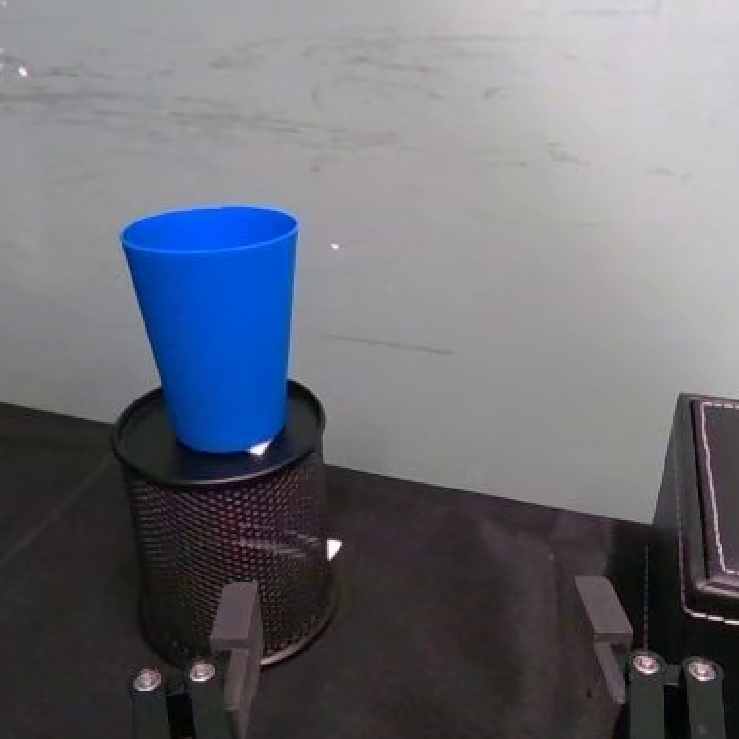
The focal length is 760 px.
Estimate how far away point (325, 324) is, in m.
0.726
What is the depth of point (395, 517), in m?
0.404
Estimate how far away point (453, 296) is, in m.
0.667
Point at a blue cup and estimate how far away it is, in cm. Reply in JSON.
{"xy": [209, 269], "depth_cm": 24.8}
